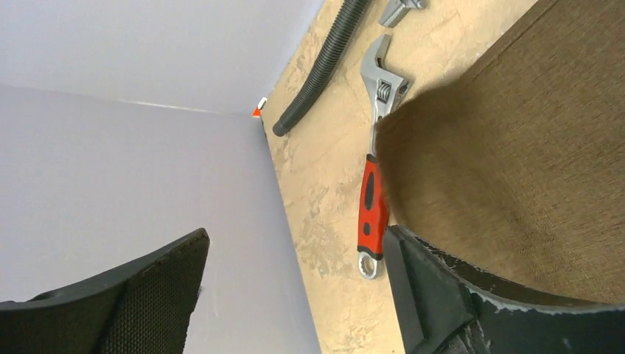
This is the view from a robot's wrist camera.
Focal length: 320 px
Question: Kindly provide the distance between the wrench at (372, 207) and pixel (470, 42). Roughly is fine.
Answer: ~172 mm

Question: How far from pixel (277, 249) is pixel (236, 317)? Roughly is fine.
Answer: ~123 mm

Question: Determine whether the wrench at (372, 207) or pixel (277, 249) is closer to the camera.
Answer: The wrench at (372, 207)

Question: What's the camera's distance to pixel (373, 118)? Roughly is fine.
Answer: ~333 mm

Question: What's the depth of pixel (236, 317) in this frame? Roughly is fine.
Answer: ~450 mm

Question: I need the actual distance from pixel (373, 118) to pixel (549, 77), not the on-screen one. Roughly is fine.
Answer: ~157 mm

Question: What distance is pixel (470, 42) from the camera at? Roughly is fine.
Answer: ~253 mm

